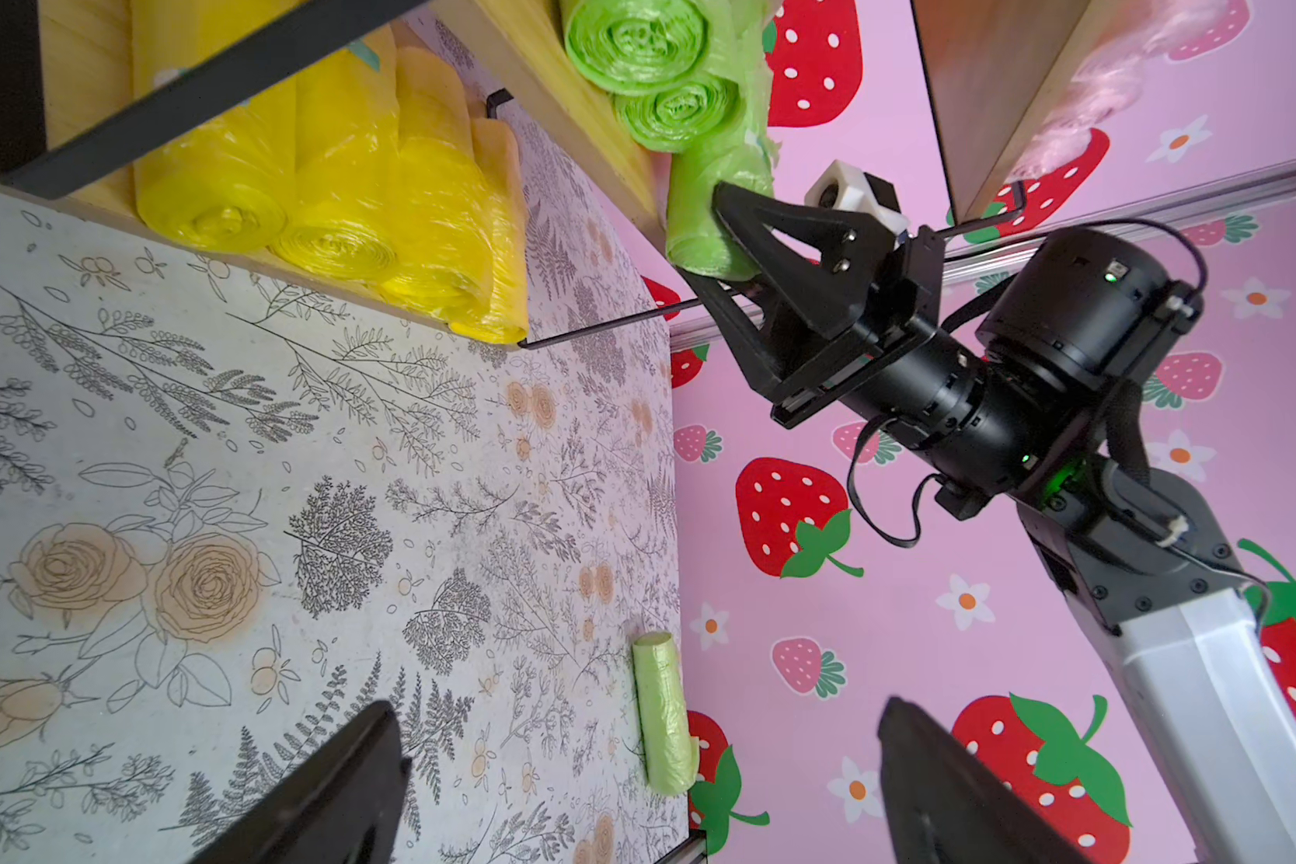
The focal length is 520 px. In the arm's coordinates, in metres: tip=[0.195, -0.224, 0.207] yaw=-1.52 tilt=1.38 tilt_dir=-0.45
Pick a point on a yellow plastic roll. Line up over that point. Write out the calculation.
Yellow plastic roll: at (215, 186)
Where the gripper would land: (39, 743)
Offset right in the picture ~ -0.051 m (measured parallel to the ground, though from here the point appears right of the landing spot)
Offset up in the picture ~ 0.156 m
Picture right, in the arm's axes = (cos(yaw), sin(yaw)) = (cos(-1.52), sin(-1.52)) = (0.051, -0.999)
Picture up, in the arm's axes = (-sin(yaw), cos(yaw)) = (0.999, 0.051)
Move = offset right * picture right + offset up * picture up = -0.051 * (0.051, -0.999) + 0.156 * (0.999, 0.051) = (0.153, 0.059) m
New position = tip + move = (0.195, -0.224) + (0.153, 0.059) = (0.348, -0.165) m
Length of the move = sqrt(0.153**2 + 0.059**2) = 0.164 m
Lined up before moving (within 0.02 m)? 0.164 >= 0.02, so no
